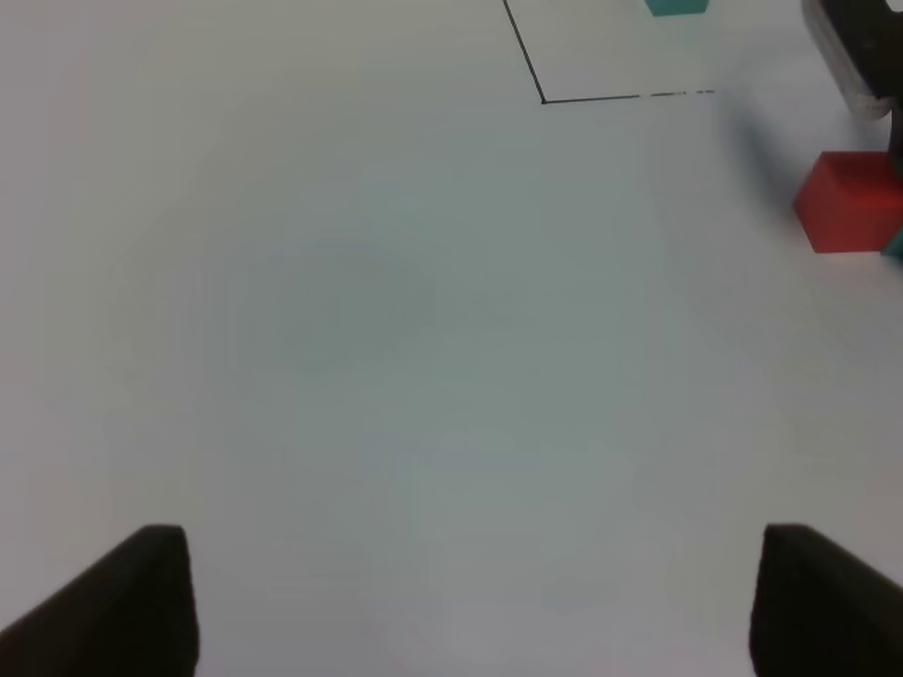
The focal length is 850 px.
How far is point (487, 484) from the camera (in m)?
0.313
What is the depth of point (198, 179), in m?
0.386
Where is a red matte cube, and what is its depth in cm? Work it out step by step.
Location: (848, 205)
Endpoints: (848, 153), (848, 251)
Size in the image = 251 - 153 = 98 px
Real size ~ 4.4 cm
Distance from the camera = focal length * real size / size in the image = 850 * 4.4 / 98 = 38.2 cm
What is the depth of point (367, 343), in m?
0.343
